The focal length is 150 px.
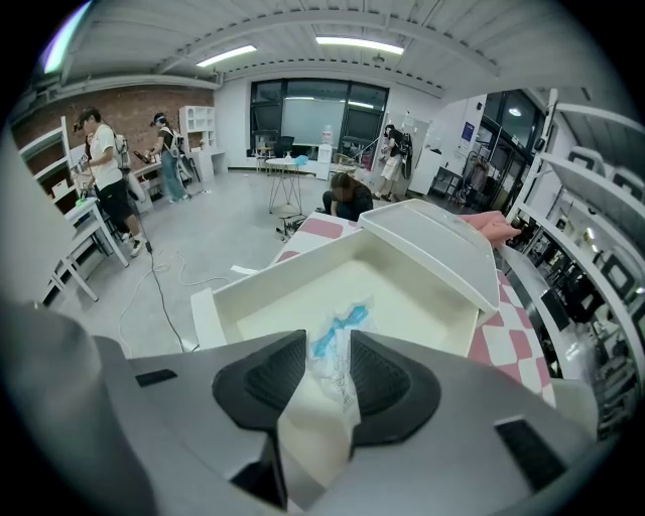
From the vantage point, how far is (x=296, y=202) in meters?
2.381

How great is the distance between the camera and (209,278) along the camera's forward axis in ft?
3.483

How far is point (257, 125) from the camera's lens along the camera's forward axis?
11.125ft

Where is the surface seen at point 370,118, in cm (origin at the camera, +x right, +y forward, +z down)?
(116.5, 299.9, -353.8)

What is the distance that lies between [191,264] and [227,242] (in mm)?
423

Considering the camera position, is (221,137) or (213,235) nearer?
(213,235)

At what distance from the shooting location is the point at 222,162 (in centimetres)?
360.5

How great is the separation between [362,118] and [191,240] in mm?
4493

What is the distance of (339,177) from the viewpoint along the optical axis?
48.44 inches

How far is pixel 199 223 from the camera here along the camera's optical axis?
1.647 meters

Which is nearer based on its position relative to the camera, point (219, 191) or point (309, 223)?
point (309, 223)

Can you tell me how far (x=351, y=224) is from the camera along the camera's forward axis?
0.353 metres

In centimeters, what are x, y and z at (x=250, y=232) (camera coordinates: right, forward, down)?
(-84.6, 161.1, -27.4)

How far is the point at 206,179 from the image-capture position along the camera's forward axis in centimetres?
314.7

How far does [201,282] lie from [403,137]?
144.86 inches

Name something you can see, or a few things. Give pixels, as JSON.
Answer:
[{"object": "box floor", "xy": [403, 291]}]

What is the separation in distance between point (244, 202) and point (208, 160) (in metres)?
2.583

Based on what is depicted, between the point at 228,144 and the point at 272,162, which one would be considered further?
the point at 228,144
